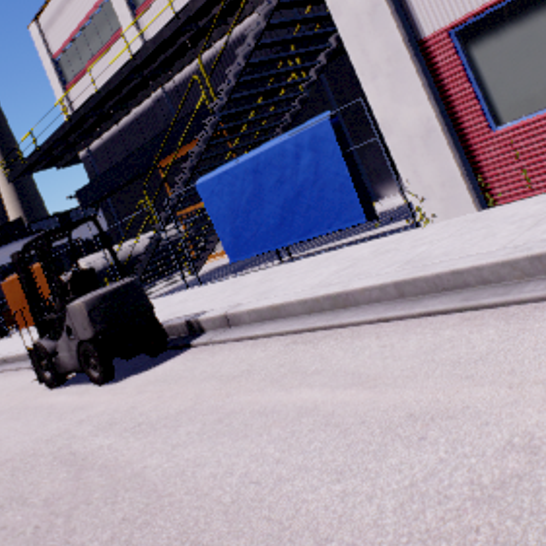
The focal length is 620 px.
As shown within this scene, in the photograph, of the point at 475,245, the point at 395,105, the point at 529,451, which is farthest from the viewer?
the point at 395,105

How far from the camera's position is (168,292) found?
57.3 feet

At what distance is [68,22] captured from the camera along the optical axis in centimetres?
2868

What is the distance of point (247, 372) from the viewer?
616 centimetres

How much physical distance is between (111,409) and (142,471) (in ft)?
7.82

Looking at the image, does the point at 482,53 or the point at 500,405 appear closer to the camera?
the point at 500,405

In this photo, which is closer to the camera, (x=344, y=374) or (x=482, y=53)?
(x=344, y=374)

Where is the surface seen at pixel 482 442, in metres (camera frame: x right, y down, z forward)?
(0.97, 0.77, 3.25)

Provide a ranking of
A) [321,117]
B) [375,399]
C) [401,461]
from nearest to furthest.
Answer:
[401,461], [375,399], [321,117]

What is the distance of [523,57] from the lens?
813cm

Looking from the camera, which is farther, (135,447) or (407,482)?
(135,447)

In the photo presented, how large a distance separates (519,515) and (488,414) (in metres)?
0.92

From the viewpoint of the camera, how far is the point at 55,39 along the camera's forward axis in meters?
30.1

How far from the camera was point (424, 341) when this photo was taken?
5068mm

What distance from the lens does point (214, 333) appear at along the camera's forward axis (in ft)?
27.9

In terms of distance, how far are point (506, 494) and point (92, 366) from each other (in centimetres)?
652

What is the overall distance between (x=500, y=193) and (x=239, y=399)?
5.36 metres

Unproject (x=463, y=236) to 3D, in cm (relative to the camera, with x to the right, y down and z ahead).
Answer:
(206, -47, 724)

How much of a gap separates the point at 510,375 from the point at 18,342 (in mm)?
18010

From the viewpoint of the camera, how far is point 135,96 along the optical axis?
26505 mm

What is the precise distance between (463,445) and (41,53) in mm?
33439

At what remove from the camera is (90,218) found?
8.75 metres

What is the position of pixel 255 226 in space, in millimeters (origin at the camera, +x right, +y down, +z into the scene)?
(-414, -994, 12292)
